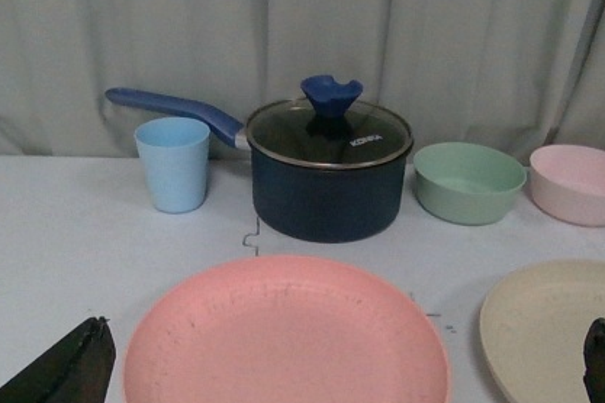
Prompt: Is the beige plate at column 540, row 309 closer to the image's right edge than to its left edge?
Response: yes

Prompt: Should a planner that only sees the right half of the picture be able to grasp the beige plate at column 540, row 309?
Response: yes

